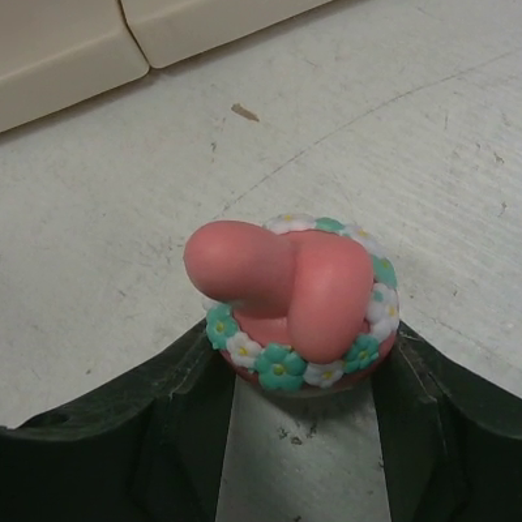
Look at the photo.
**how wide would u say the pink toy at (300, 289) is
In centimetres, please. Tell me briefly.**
Approximately 4.1 cm.

